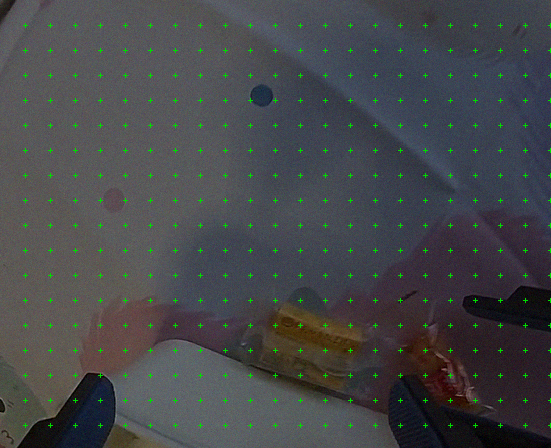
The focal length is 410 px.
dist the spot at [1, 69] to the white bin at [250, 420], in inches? 9.7 inches
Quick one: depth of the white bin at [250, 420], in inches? 5.6 inches
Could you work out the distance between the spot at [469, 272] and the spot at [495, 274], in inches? 0.6 inches
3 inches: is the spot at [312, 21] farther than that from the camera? yes
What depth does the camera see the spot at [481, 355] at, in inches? 7.2 inches
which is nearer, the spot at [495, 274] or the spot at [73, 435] the spot at [73, 435]
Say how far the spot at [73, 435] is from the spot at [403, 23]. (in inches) 8.1 inches
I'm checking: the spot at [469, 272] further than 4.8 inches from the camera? yes
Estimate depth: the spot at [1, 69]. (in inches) 8.0 inches
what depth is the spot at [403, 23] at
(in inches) 6.8 inches
